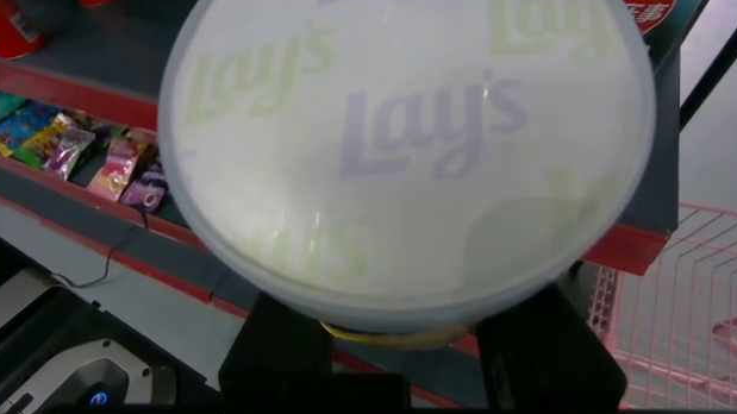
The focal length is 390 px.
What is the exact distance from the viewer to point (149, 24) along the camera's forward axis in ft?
1.873

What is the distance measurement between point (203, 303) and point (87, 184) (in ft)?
1.615

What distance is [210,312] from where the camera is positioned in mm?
1243

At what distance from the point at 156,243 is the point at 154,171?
468mm

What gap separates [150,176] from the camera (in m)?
0.938

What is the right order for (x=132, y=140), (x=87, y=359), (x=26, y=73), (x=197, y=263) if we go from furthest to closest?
(x=197, y=263)
(x=132, y=140)
(x=26, y=73)
(x=87, y=359)

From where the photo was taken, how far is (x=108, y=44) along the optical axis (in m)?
0.549

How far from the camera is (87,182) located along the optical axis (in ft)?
3.198

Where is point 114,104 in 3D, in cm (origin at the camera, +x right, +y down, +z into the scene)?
(-30.8, -12.5, 48.1)

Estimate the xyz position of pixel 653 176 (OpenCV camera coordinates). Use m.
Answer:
(0.225, -0.024, 0.317)

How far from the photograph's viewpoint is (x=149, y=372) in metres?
0.397

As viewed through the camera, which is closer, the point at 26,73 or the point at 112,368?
the point at 112,368

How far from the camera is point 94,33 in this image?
22.56 inches

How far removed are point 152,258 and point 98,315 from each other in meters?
0.946

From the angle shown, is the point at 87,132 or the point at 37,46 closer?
the point at 37,46

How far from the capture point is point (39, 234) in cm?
148.5

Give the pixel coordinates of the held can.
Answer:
(403,145)

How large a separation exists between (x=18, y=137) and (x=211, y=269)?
61.5 cm
